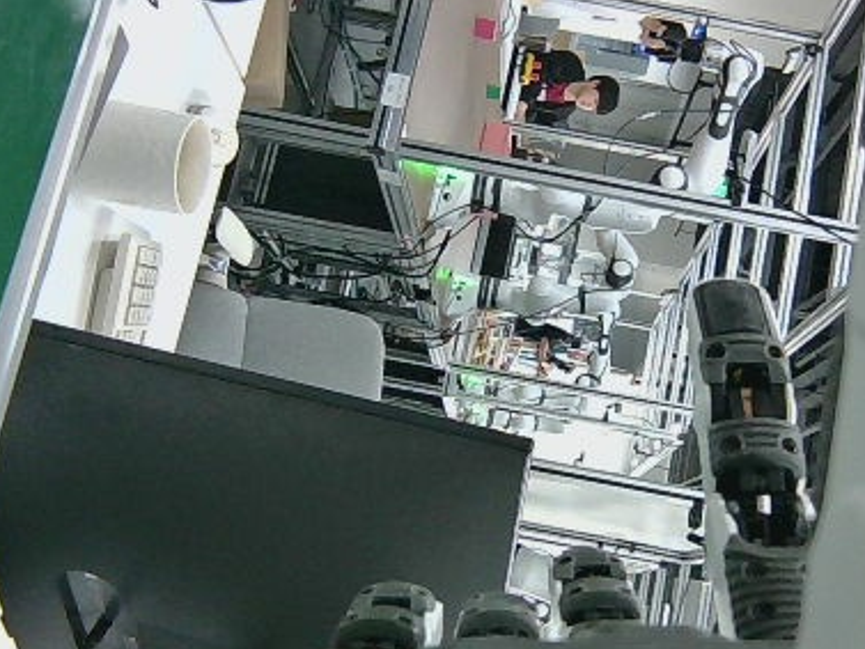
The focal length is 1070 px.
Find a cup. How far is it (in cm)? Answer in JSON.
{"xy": [147, 157], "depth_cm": 85.4}
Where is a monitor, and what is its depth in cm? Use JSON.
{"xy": [198, 505], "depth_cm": 57.3}
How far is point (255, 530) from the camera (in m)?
0.576
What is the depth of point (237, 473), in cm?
55.1
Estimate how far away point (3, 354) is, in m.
0.261
